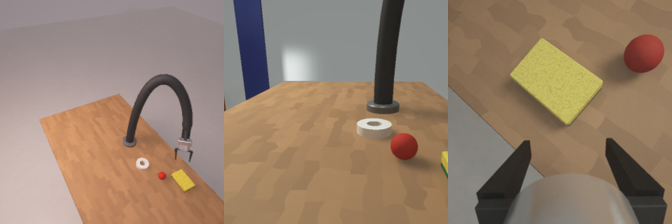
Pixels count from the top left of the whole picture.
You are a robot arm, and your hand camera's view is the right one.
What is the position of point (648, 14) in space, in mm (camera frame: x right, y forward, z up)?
(123, 209, 136)

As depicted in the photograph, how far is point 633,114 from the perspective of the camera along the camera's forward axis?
0.624 ft

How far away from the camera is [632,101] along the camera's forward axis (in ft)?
0.633

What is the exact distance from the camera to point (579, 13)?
0.232 m

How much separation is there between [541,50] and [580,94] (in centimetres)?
8.3

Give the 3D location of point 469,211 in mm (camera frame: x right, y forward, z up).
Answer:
(-500, 856, -550)

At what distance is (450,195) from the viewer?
0.898 meters

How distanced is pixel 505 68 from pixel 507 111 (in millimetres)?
70

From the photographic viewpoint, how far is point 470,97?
0.247 meters

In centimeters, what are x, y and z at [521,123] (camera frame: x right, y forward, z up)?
(-5.4, 22.0, -1.6)

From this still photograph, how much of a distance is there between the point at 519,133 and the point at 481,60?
0.464 ft

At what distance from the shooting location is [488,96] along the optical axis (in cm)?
24.0

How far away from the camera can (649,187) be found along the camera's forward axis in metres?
0.076

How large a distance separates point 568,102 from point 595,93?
36mm

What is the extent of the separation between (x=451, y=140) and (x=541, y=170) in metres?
1.004

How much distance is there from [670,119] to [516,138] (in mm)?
199

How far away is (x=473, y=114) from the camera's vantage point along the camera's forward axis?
3.164ft

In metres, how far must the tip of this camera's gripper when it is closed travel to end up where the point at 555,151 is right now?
0.071

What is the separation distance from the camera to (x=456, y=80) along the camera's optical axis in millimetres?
259

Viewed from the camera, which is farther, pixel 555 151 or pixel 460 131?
pixel 460 131

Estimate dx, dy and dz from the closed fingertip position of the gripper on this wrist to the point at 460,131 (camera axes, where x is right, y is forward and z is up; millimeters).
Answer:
(-620, 826, -88)
